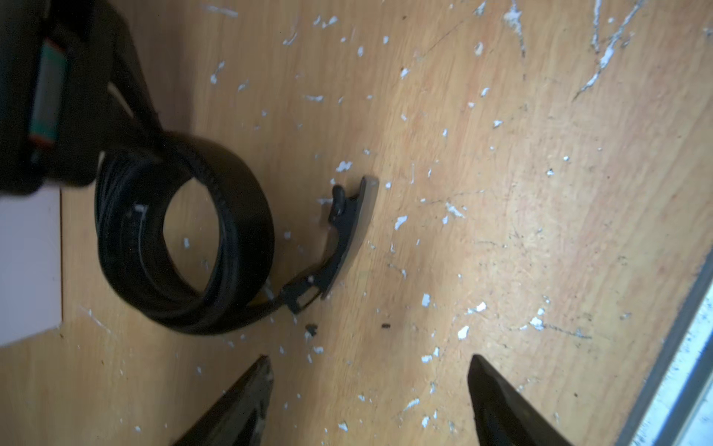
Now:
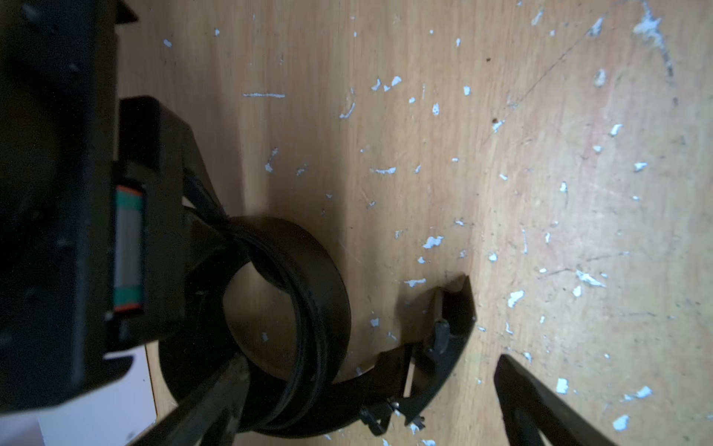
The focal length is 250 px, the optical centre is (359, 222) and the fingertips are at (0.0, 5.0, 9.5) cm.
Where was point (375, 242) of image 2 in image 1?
[297, 161]
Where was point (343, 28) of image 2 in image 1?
out of view
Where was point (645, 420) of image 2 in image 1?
[480, 330]
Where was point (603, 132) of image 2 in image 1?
[476, 92]
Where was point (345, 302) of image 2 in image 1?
[265, 212]
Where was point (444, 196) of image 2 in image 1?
[357, 127]
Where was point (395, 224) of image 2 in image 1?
[315, 147]
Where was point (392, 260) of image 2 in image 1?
[309, 179]
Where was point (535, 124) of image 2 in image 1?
[431, 77]
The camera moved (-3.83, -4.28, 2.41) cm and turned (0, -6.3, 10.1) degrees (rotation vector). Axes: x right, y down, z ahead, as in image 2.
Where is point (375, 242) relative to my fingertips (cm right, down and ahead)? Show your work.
Same point in image 1: (297, 161)
Lens distortion: small, but non-square pixels can throw off triangulation
Estimated depth ≈ 14.5 cm
Right of the camera = (x - centre x) · depth / focal length = (375 - 359) · 14.5 / 250 = 0.9 cm
Down from the camera = (y - centre y) · depth / focal length = (242 - 222) · 14.5 / 250 = 1.2 cm
From the fingertips = (right, down, depth) - fingertips = (0.9, 1.2, 14.5) - (0.0, 5.0, 9.5) = (0.9, -3.8, 5.0) cm
Would the fingertips close on that exact spot? no
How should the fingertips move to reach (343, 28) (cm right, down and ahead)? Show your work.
Same point in image 1: out of view, so can't triangulate
Estimated depth ≈ 13.2 cm
Right of the camera ≈ -0.9 cm
Down from the camera ≈ -9.6 cm
From the fingertips = (right, down, depth) - fingertips = (-0.9, -9.6, 13.2) - (0.0, 5.0, 9.5) = (-0.9, -14.6, 3.7) cm
Would the fingertips close on that exact spot? no
